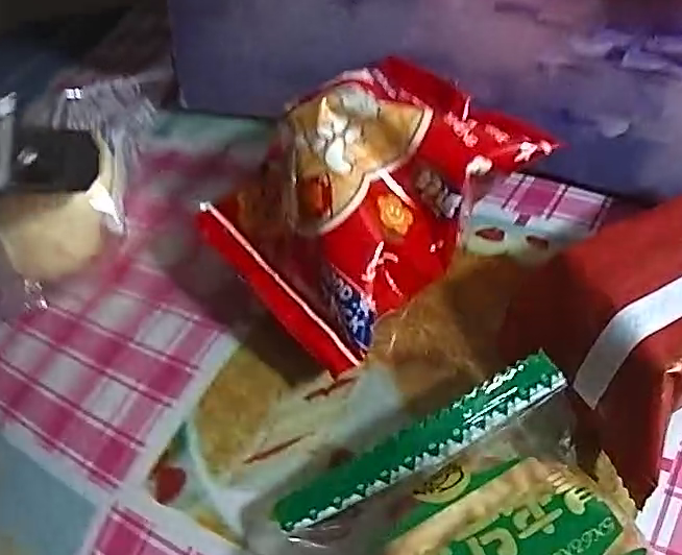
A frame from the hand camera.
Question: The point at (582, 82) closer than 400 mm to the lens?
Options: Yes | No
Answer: Yes

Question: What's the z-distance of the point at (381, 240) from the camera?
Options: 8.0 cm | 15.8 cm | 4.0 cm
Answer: 15.8 cm

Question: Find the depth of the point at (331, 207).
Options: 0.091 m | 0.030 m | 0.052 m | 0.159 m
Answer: 0.159 m

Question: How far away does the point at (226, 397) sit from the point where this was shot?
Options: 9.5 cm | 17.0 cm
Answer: 17.0 cm

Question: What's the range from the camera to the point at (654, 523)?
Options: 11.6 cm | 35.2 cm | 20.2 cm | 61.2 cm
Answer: 11.6 cm

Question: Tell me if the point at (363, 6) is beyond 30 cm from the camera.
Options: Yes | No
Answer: No

